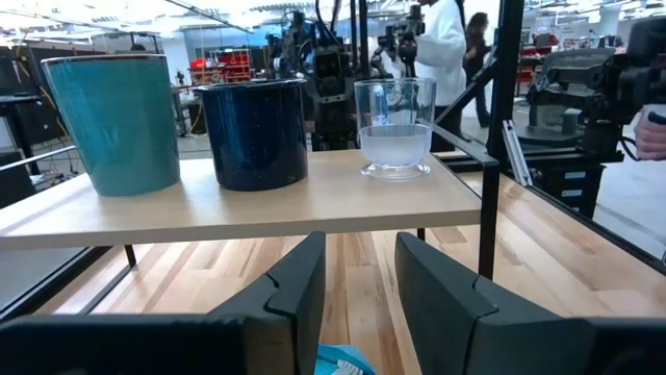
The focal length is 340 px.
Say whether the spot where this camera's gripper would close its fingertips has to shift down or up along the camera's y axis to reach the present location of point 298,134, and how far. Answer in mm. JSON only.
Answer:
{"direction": "up", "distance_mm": 68}

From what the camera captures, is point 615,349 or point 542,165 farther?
point 542,165

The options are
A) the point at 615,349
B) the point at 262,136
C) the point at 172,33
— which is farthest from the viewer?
the point at 172,33

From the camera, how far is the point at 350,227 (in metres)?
0.232

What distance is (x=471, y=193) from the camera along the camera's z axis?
25.6cm

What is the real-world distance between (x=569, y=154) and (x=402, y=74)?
1.574 feet

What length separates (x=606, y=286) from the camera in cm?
36.5

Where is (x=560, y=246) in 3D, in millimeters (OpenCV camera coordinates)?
(302, 75, 449)

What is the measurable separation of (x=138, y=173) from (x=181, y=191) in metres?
0.038

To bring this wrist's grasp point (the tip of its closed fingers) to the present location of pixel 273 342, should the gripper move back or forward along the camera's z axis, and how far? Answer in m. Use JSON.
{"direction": "back", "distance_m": 0.062}

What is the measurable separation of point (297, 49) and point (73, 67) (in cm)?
40.8

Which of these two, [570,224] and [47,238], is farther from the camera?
[570,224]

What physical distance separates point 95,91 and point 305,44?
1.316 ft

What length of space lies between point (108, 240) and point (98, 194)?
96 mm

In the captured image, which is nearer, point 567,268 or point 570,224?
point 567,268

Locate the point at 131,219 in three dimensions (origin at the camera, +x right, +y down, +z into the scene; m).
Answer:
(-0.153, 0.022, 0.252)

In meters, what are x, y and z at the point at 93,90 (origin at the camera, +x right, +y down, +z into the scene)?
(-0.185, -0.077, 0.255)

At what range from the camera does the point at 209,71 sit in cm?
412.4

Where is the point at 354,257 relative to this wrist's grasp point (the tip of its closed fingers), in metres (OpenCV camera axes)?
(0.016, 0.073, 0.353)

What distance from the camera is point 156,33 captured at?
4.067 metres

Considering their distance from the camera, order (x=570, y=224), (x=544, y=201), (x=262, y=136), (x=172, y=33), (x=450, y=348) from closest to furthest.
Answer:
(x=450, y=348) → (x=262, y=136) → (x=570, y=224) → (x=544, y=201) → (x=172, y=33)

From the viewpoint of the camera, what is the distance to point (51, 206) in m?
0.283

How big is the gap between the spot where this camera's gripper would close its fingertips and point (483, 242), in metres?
0.142

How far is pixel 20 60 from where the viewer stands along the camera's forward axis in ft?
11.186

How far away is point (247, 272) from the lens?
442 mm

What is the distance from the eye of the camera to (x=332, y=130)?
635 millimetres

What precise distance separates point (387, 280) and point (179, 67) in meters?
4.595
